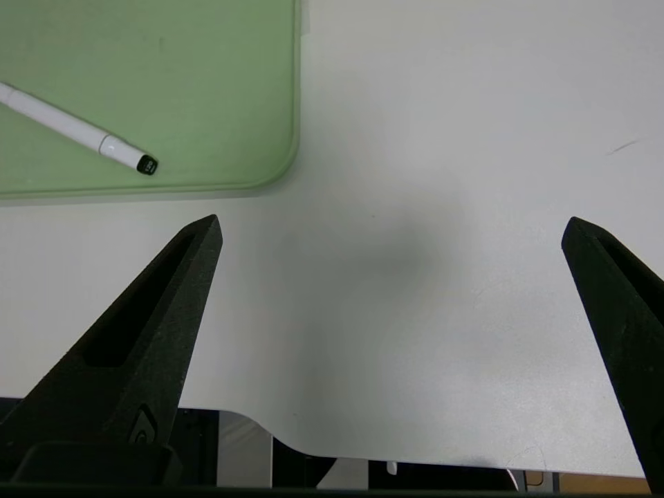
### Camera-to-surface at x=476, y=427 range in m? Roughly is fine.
around 0.26 m

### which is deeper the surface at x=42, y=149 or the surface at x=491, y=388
the surface at x=42, y=149

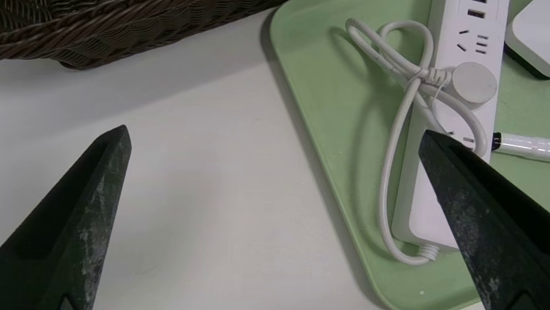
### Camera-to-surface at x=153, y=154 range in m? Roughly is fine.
around 0.31 m

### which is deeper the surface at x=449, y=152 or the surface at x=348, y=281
the surface at x=348, y=281

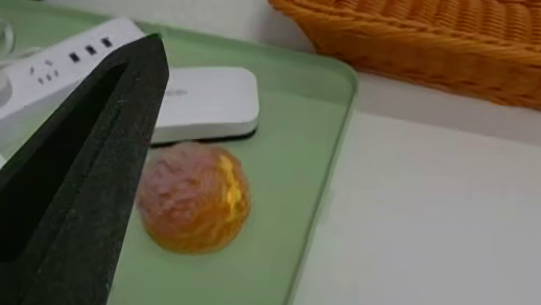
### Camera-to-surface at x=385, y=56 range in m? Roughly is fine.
around 0.54 m

